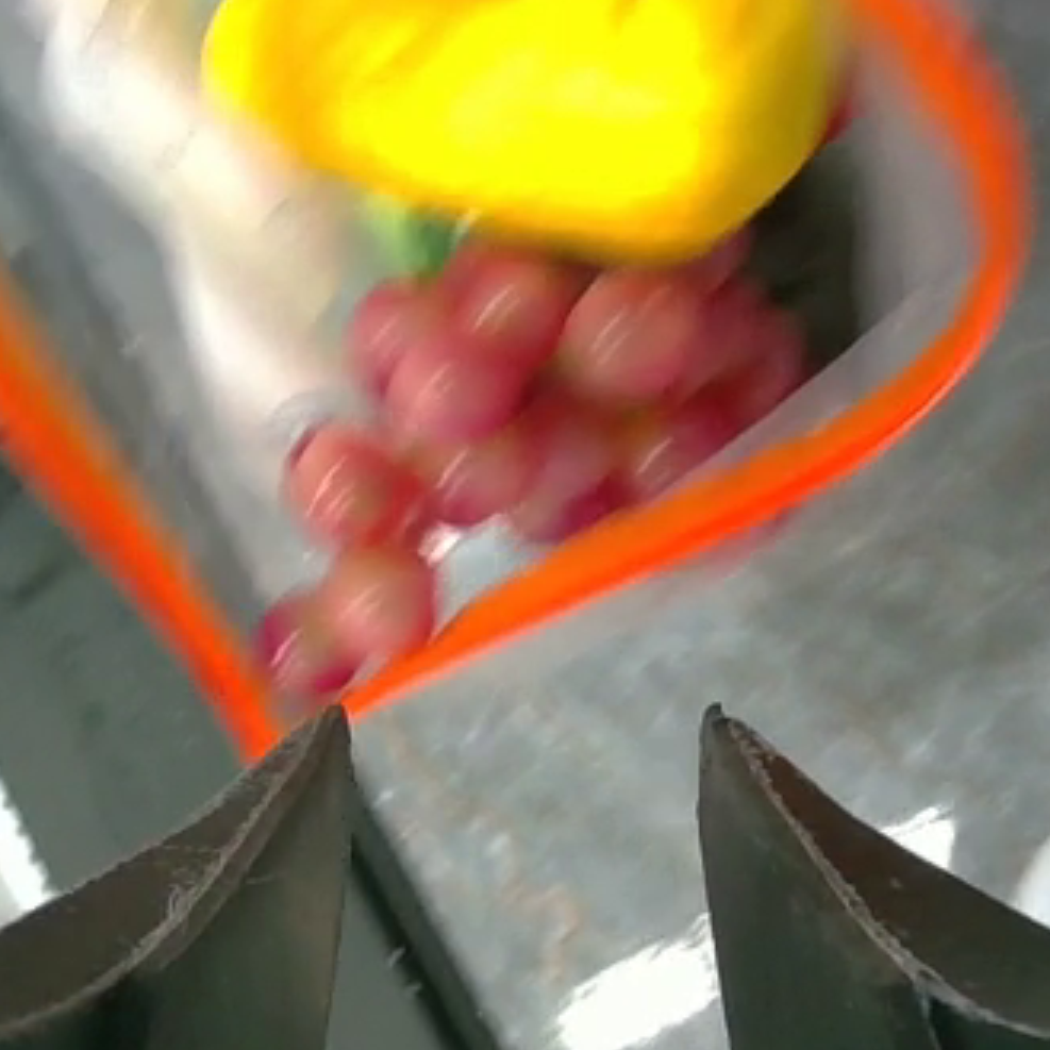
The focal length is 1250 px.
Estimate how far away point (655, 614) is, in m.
0.35
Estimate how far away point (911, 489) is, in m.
0.32
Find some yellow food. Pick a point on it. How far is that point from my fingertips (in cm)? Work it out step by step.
Where the fingertips would meet: pixel (523, 755), depth ~ 14.9 cm
Yellow food: pixel (598, 81), depth ~ 15.2 cm
Forward = object depth - fingertip depth = 15.2 - 14.9 = 0.3 cm
Right of the fingertips ~ 0.9 cm
Down from the fingertips ~ -8.2 cm
Distance = sqrt(forward**2 + right**2 + down**2) = sqrt(0.3**2 + 0.9**2 + (-8.2)**2) = 8.3 cm
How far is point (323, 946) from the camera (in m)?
0.13
